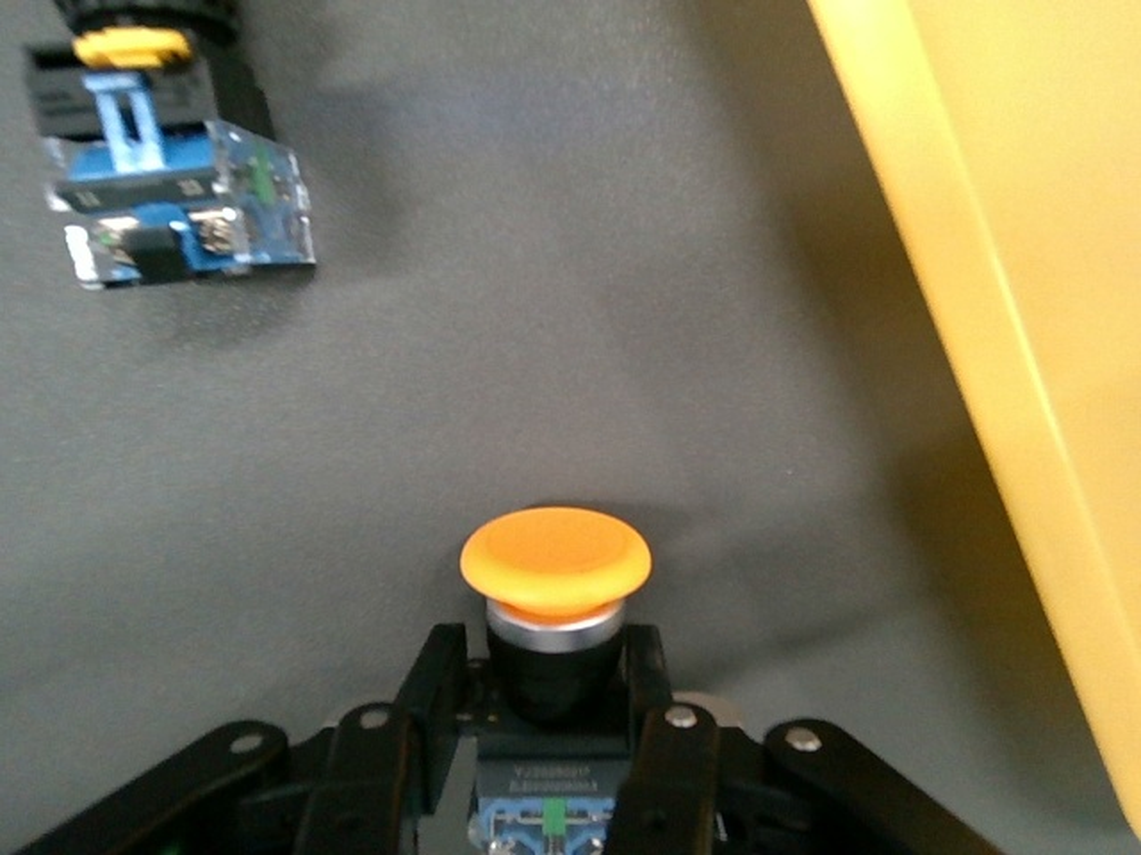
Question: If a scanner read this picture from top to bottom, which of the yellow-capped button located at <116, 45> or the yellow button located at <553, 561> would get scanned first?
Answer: the yellow-capped button

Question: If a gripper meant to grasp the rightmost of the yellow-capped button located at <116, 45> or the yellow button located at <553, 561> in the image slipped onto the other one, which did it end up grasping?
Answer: the yellow-capped button

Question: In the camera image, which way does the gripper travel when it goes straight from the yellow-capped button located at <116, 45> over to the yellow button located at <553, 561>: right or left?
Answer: right

